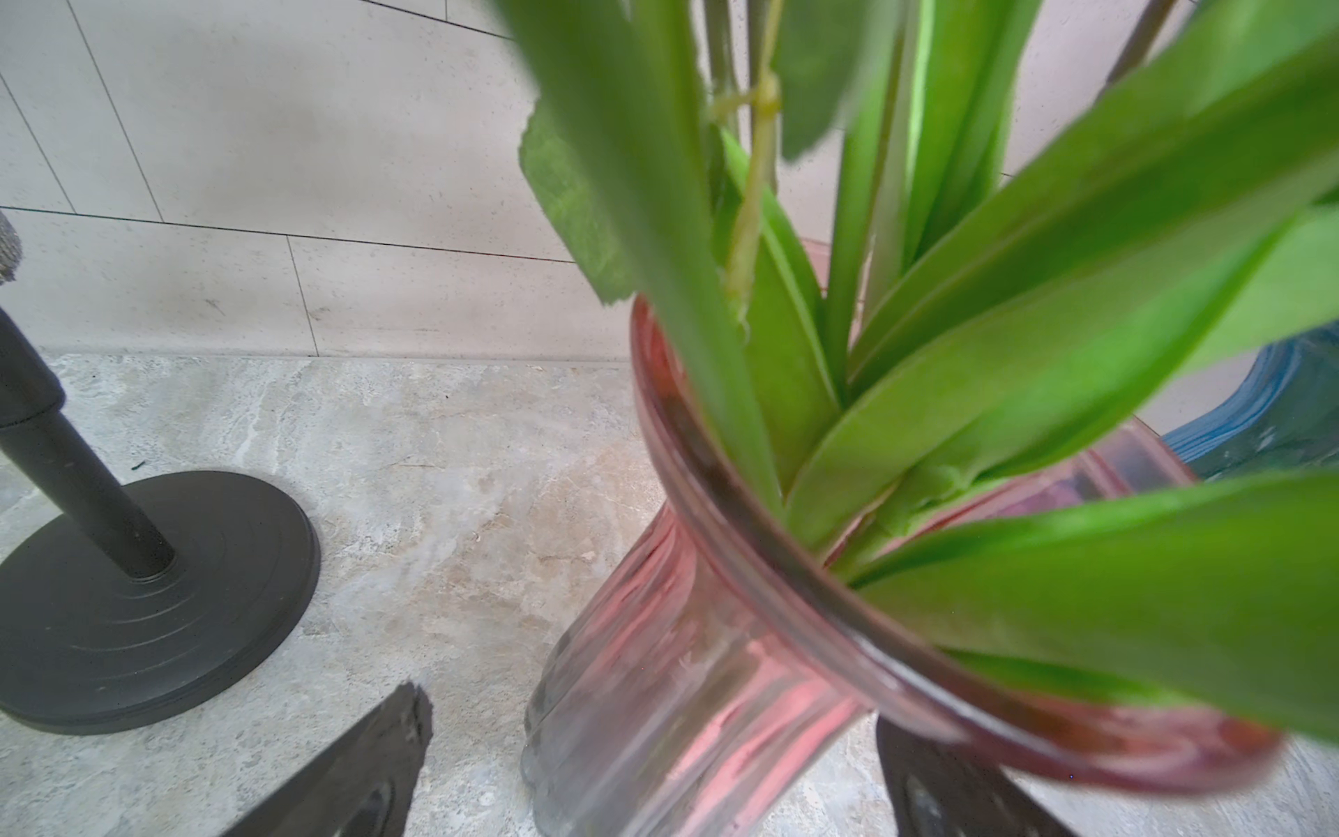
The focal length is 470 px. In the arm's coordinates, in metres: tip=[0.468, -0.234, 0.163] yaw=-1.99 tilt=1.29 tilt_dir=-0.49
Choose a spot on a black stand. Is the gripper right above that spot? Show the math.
Black stand: pixel (155, 591)
Going straight down, the gripper lands at: (586, 797)
Offset right in the picture ≈ -0.187 m
Offset up in the picture ≈ 0.068 m
Picture right, in the arm's axes = (cos(yaw), sin(yaw)) = (cos(-1.99), sin(-1.99)) = (-0.407, -0.913)
Picture up, in the arm's axes = (-sin(yaw), cos(yaw)) = (0.913, -0.407)
Move = offset right * picture right + offset up * picture up = -0.187 * (-0.407, -0.913) + 0.068 * (0.913, -0.407) = (0.138, 0.143) m
Goal = tip + move = (0.468, -0.234) + (0.138, 0.143) = (0.606, -0.091) m
Distance to move = sqrt(0.138^2 + 0.143^2) = 0.199 m
Lined up (within 0.02 m)? 0.199 >= 0.02, so no
